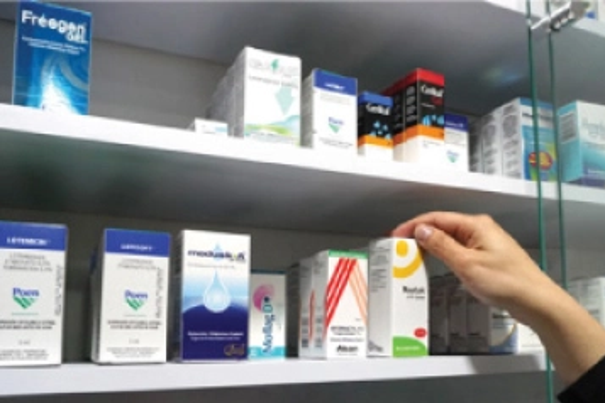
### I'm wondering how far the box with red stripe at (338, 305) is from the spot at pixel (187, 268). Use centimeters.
12 cm

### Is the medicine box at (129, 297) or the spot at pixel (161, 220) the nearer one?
The medicine box at (129, 297)

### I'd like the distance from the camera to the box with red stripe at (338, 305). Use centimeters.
64 cm

